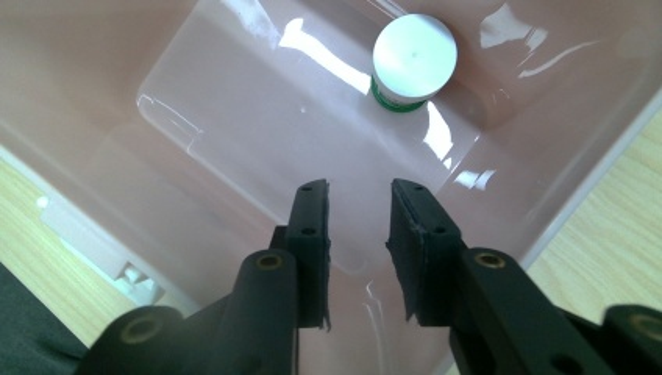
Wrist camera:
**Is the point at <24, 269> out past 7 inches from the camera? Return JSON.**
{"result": true}

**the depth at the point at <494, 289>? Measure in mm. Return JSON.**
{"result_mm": 60}

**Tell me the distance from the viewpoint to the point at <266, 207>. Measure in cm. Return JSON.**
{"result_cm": 22.9}

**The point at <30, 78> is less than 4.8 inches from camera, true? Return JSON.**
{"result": false}

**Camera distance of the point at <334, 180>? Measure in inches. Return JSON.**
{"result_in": 8.9}

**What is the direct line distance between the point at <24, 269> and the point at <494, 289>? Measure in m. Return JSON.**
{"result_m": 0.319}

